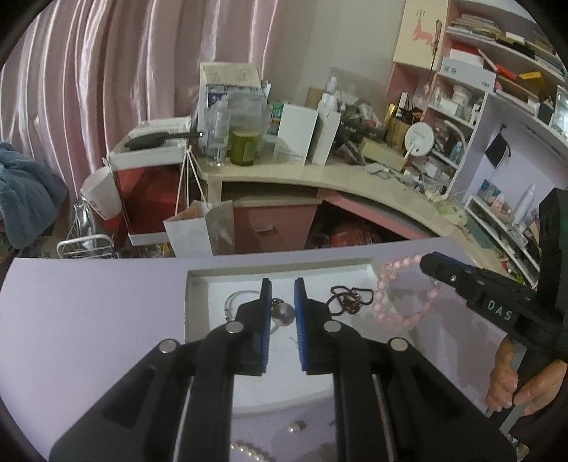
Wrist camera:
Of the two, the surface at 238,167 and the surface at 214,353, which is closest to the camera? surface at 214,353
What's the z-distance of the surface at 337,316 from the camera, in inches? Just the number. 11.1
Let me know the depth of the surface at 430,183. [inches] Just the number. 31.4
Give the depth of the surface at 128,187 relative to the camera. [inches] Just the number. 18.8
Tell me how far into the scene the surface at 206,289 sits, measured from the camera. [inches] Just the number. 10.9
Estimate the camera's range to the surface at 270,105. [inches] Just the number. 23.0
